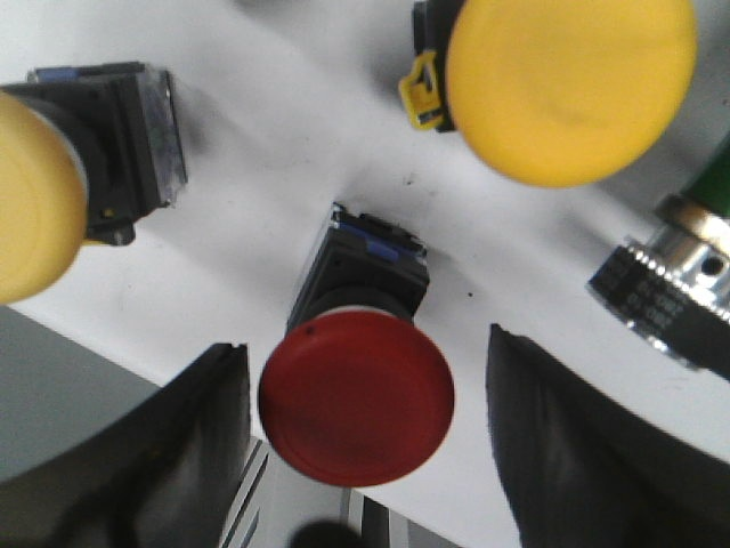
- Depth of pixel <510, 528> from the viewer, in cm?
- 21.6 cm
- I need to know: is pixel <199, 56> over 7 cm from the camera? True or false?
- true
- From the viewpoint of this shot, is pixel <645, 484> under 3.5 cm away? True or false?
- false
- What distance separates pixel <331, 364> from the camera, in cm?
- 10.4 cm
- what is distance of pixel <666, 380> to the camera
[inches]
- 7.7 in
